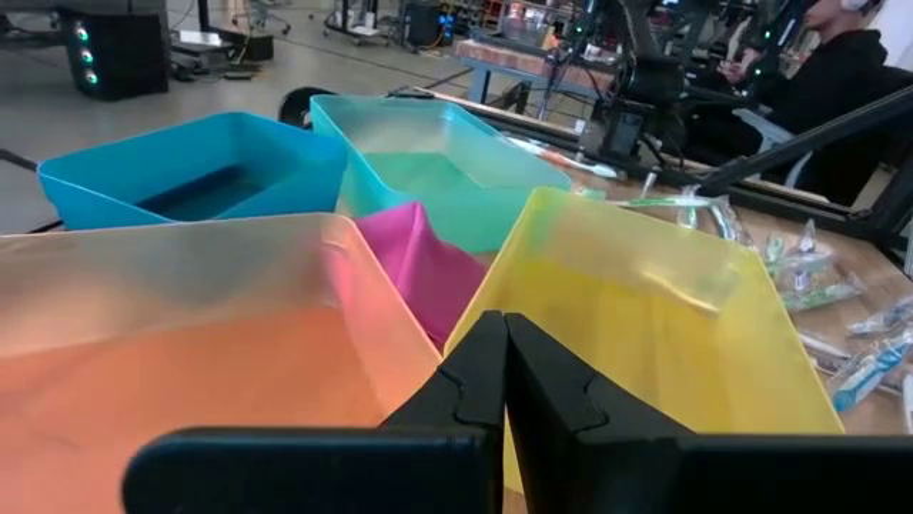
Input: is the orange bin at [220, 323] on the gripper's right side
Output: No.
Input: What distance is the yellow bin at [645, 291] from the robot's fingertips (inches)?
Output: 15.7 in away.
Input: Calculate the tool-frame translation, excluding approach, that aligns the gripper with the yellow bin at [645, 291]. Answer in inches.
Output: Go 7.0 in to the right and 5.2 in down.
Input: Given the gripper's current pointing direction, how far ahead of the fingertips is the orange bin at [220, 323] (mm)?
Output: About 189 mm along the axis.
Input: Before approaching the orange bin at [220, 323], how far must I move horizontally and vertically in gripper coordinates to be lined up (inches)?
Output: Aligning the claw with the orange bin at [220, 323] in the tool frame takes 7.0 in to the left and 3.7 in down.
